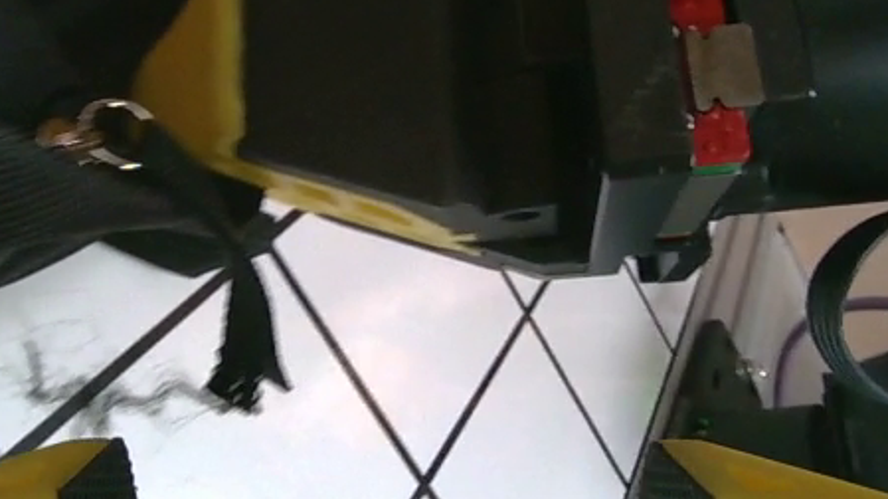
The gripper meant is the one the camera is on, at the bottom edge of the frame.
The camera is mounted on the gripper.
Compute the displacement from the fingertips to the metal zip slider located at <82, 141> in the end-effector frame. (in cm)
About 4.3 cm to the left, 3.0 cm up and 3.3 cm forward.
